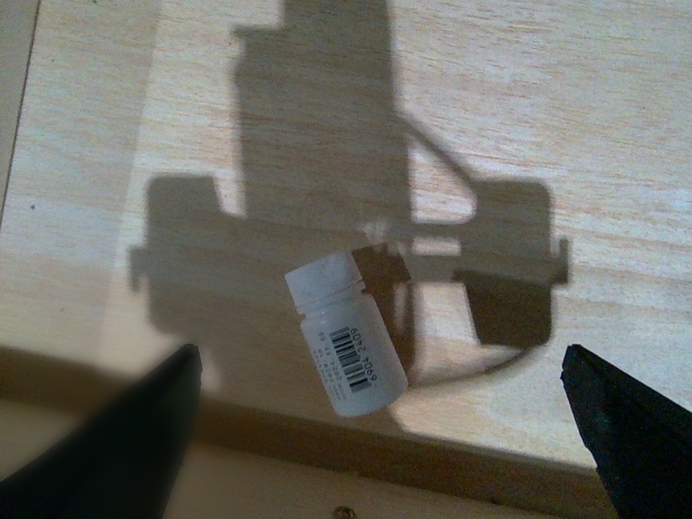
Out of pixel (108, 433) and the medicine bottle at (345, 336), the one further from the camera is the medicine bottle at (345, 336).
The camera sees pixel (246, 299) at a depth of 17.1 centimetres.
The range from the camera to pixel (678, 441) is 7.2 centimetres.
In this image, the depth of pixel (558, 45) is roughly 15.4 centimetres.
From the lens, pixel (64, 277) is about 17.6 centimetres away.
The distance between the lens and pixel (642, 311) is 15.7 centimetres.
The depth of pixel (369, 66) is 16.0 centimetres.
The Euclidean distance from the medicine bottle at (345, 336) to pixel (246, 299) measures 5.0 centimetres.
